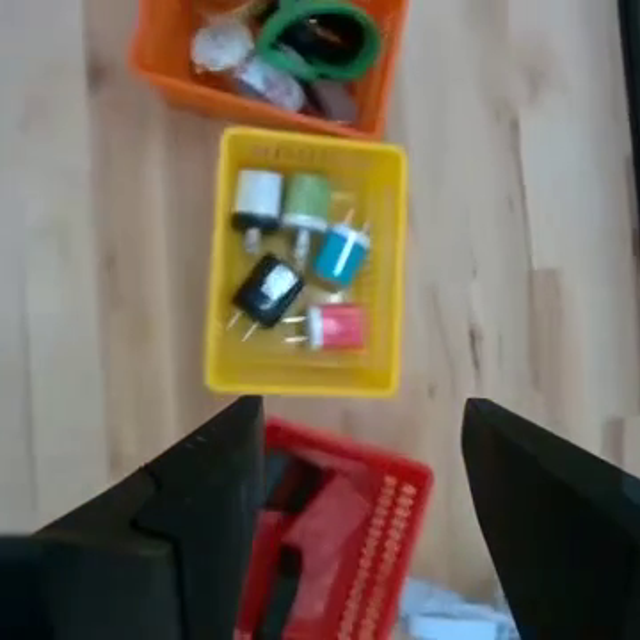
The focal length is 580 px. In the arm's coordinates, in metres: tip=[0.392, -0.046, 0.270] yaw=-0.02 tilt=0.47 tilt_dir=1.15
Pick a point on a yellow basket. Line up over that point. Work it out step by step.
Yellow basket: pixel (260, 365)
Where the gripper would land: (243, 381)
Gap right in the image ≈ 0.011 m
Gap up in the image ≈ 0.010 m
Image right, in the arm's axes = (cos(yaw), sin(yaw)) = (cos(-0.02), sin(-0.02)) = (1.000, -0.020)
Image up, in the arm's axes = (-sin(yaw), cos(yaw)) = (0.020, 1.000)
Move = gap right × image right + gap up × image up = 0.011 × (1.000, -0.020) + 0.010 × (0.020, 1.000) = (0.011, 0.010) m
Goal = tip + move = (0.392, -0.046) + (0.011, 0.010) = (0.403, -0.036) m
Length of the move = √(0.011² + 0.010²) = 0.015 m
Lined up already (within 0.02 m)? 0.015 < 0.02, so yes
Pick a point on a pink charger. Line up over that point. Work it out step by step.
Pink charger: pixel (335, 320)
Where the gripper would land: (243, 381)
Gap right in the image ≈ 0.056 m
Gap up in the image ≈ 0.039 m
Image right, in the arm's axes = (cos(yaw), sin(yaw)) = (cos(-0.02), sin(-0.02)) = (1.000, -0.020)
Image up, in the arm's axes = (-sin(yaw), cos(yaw)) = (0.020, 1.000)
Move = gap right × image right + gap up × image up = 0.056 × (1.000, -0.020) + 0.039 × (0.020, 1.000) = (0.057, 0.038) m
Goal = tip + move = (0.392, -0.046) + (0.057, 0.038) = (0.449, -0.008) m
Length of the move = √(0.057² + 0.038²) = 0.069 m
Lined up already (within 0.02 m)? 0.069 ≥ 0.02, so no
